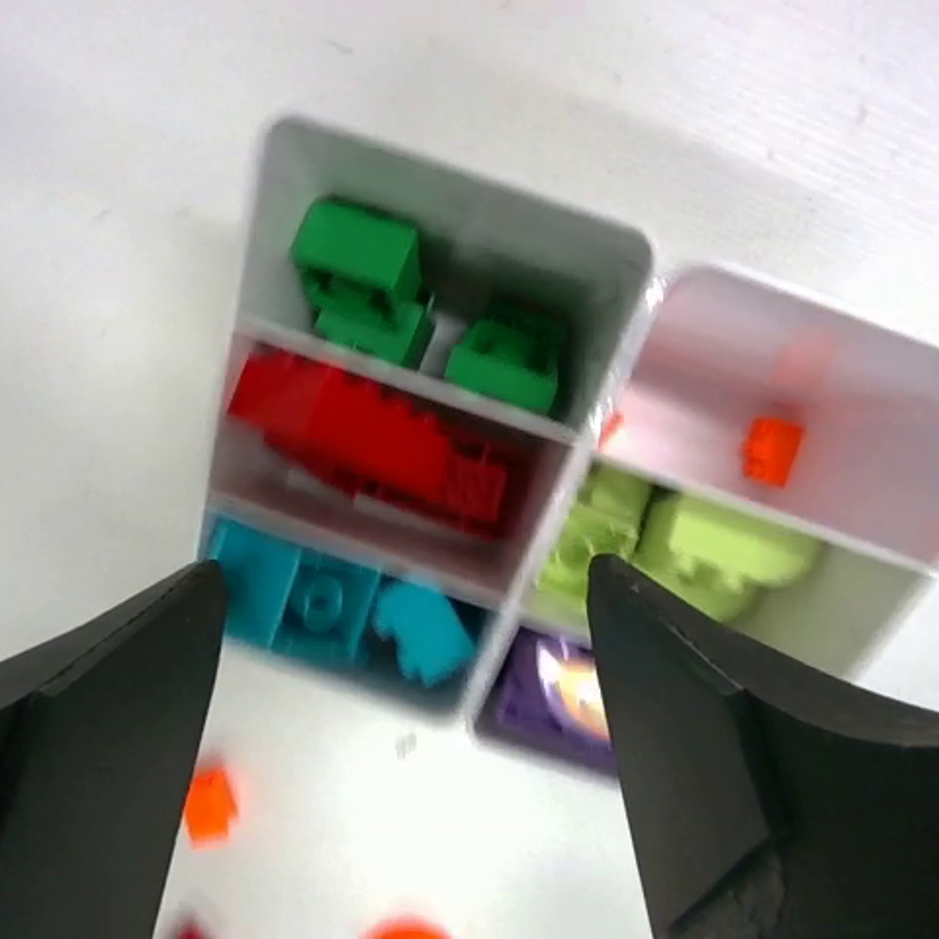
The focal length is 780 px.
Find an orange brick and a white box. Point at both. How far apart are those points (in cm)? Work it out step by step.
Orange brick: at (771, 447), depth ≈ 28.9 cm
White box: at (468, 212), depth ≈ 19.4 cm
Offset in the image plane ≈ 13.1 cm
Depth offset = 28.9 - 19.4 = 9.5 cm
Straight-line distance = √(offset in the image plane² + depth offset²) = √(13.1² + 9.5²) = 16.2 cm
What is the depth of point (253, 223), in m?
0.183
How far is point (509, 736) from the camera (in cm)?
24.2
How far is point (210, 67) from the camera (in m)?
0.301
